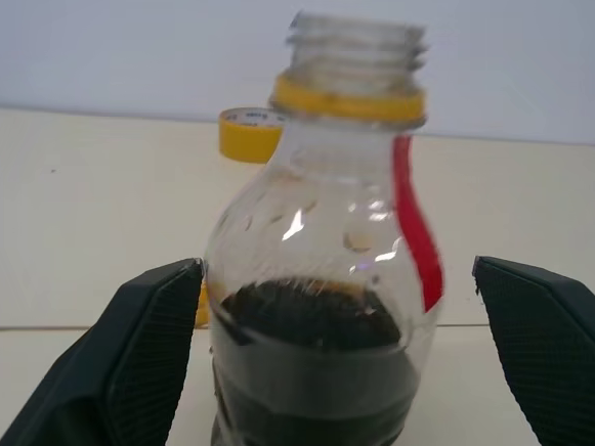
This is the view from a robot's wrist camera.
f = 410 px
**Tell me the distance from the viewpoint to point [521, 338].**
0.080 m

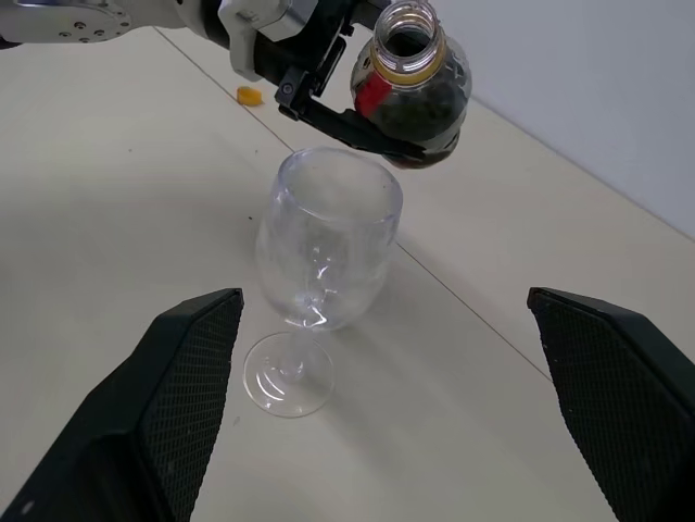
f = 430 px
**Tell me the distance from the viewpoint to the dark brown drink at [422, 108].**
0.218 m

